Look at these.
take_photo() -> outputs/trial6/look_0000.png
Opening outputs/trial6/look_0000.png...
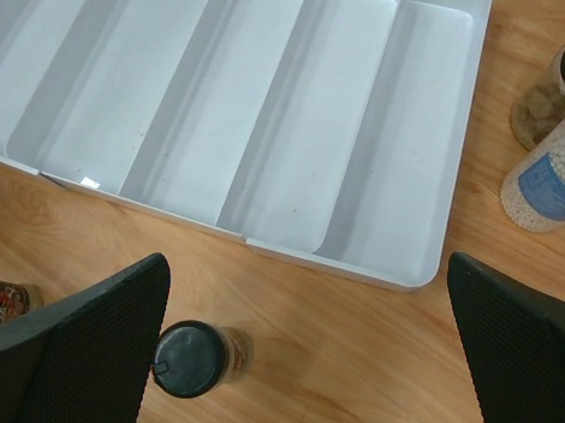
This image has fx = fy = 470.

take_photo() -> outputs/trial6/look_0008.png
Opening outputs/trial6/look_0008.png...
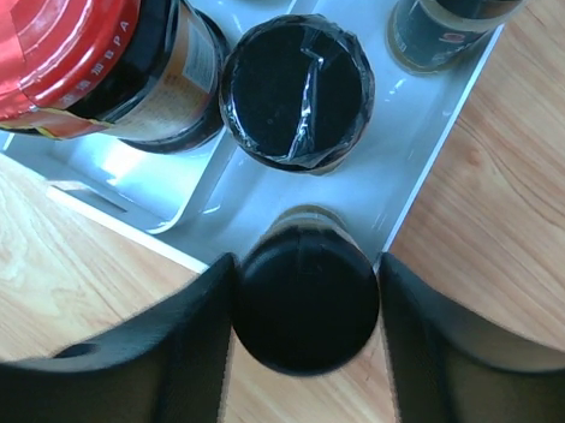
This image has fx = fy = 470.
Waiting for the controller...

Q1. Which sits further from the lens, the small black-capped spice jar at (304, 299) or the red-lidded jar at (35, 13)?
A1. The small black-capped spice jar

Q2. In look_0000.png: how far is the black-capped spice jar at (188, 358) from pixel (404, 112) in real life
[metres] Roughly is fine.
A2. 0.26 meters

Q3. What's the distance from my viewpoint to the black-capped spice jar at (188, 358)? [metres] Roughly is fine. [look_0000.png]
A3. 0.26 meters

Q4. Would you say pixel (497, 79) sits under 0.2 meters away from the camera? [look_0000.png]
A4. No

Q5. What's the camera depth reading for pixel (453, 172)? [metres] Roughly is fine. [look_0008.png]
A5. 0.22 meters

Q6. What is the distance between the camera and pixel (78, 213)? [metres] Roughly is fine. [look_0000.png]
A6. 0.40 meters

